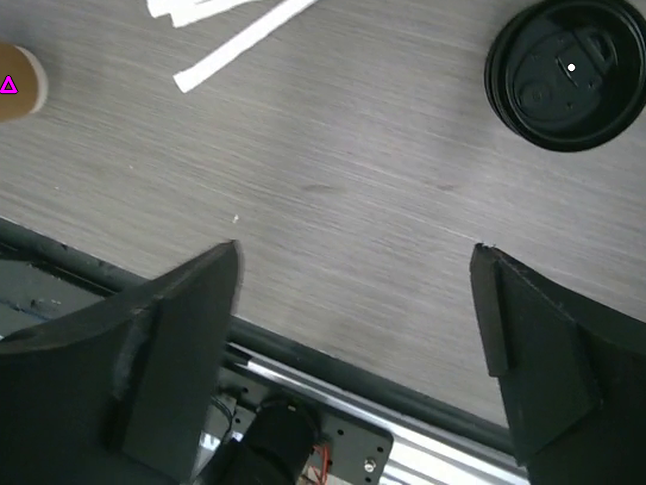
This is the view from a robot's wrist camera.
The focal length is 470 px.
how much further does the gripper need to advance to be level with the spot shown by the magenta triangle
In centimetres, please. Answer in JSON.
{"value_cm": 23.3}
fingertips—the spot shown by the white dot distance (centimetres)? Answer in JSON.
{"value_cm": 20.4}
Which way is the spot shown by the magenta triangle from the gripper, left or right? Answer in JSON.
{"value": "left"}
